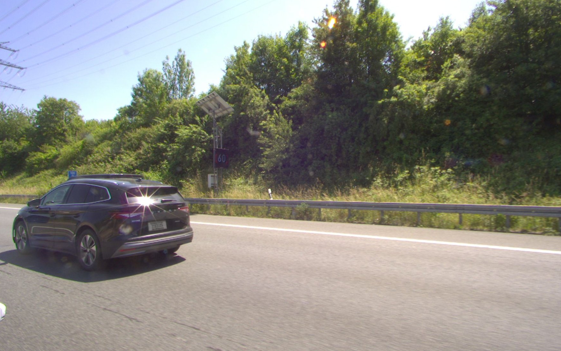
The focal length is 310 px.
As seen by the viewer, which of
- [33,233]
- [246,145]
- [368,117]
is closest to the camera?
[33,233]

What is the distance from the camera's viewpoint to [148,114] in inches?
1400

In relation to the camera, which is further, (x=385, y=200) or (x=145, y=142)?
(x=145, y=142)

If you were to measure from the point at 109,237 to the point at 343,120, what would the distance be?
15.2 meters

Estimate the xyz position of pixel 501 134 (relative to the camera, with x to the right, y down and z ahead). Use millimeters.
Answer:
(10610, -1895, 15004)

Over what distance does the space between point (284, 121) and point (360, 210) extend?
26.8 feet

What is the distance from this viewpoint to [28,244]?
6.88 m

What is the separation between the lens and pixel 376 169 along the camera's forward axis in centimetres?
1736

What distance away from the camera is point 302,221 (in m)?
13.2

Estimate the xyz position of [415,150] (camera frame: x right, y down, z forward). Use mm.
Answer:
(7327, -1298, 17036)

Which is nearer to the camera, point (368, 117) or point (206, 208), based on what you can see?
point (206, 208)

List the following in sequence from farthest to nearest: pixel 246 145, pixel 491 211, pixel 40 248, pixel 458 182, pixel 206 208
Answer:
1. pixel 246 145
2. pixel 206 208
3. pixel 458 182
4. pixel 491 211
5. pixel 40 248

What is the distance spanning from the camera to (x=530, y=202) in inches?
451

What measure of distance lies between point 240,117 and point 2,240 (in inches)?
641

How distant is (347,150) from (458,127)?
231 inches

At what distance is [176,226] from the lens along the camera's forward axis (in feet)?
19.7

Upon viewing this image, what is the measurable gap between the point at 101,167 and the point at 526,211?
101 ft

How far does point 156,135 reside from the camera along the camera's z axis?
3057 centimetres

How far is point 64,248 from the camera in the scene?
6.00 meters

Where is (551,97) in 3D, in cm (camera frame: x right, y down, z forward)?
(1212, -336, 1402)

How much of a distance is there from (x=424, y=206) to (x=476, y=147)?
6.45 metres

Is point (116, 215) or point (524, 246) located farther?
point (524, 246)

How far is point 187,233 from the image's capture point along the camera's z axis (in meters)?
6.18
